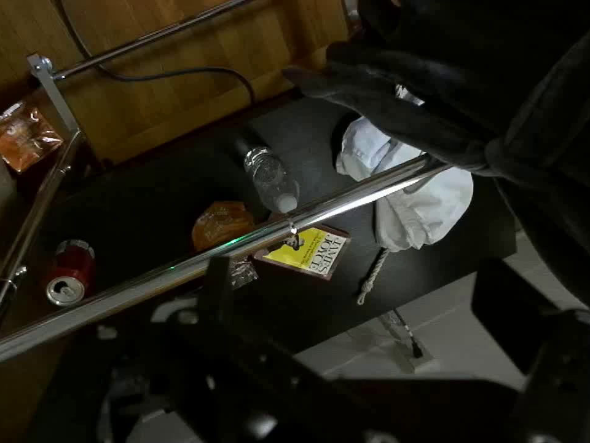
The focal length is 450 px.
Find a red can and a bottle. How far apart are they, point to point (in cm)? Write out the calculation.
Red can: pixel (72, 271), depth ≈ 70.0 cm
Bottle: pixel (272, 179), depth ≈ 71.5 cm
Gap across the image ≈ 34.3 cm
Depth gap = 71.5 - 70.0 = 1.5 cm
Total distance = sqrt(gap across the image^2 + depth gap^2) = sqrt(34.3^2 + 1.5^2) = 34.3 cm
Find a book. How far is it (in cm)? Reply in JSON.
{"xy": [309, 249], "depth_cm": 90.3}
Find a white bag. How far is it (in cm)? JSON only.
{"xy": [423, 210], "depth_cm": 85.4}
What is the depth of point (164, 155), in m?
0.773
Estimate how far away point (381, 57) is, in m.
0.516
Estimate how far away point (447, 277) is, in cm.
104.9
